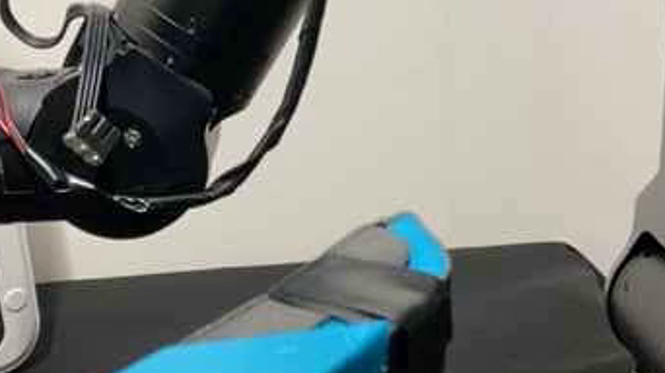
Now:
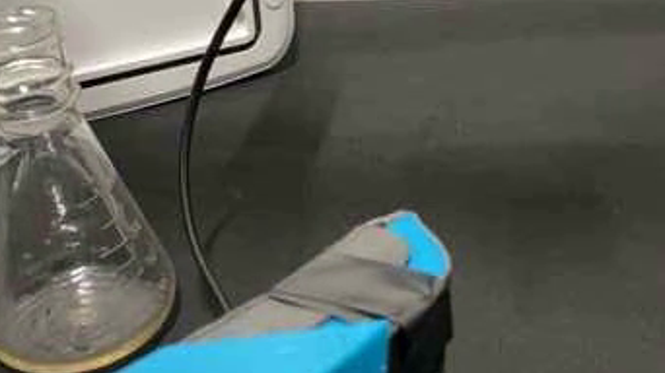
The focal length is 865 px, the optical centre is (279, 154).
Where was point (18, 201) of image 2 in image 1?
out of view
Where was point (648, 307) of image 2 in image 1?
out of view
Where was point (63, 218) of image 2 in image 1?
out of view
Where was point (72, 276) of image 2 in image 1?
out of view
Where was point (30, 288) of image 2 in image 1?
out of view
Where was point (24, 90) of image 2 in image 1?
out of view
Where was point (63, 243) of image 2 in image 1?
out of view
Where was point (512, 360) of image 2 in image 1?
out of view
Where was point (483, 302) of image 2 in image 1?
out of view
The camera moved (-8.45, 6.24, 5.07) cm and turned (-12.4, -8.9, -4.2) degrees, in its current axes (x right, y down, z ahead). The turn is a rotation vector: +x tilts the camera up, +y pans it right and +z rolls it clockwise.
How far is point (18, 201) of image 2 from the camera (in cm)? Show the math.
Same point in image 1: out of view, so can't triangulate
Depth ≈ 30.7 cm
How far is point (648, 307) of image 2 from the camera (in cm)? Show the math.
Same point in image 1: out of view, so can't triangulate
Depth ≈ 33.8 cm
